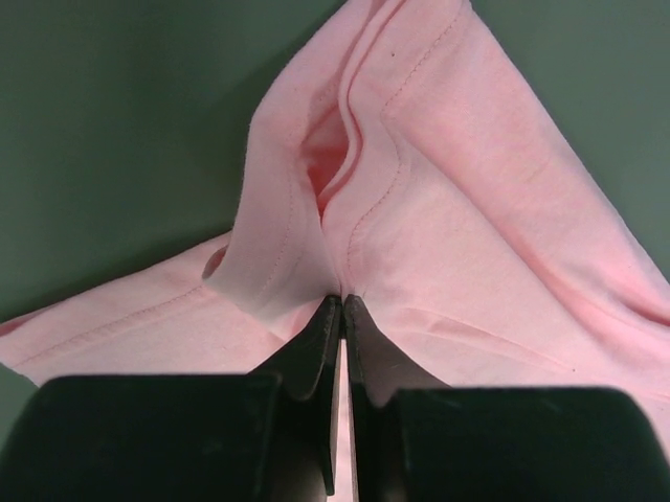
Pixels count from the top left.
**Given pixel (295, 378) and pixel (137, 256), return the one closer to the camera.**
Pixel (295, 378)

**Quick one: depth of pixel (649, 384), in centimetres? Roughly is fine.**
26 cm

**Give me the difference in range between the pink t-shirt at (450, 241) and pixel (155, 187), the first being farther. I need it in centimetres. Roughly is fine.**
3 cm

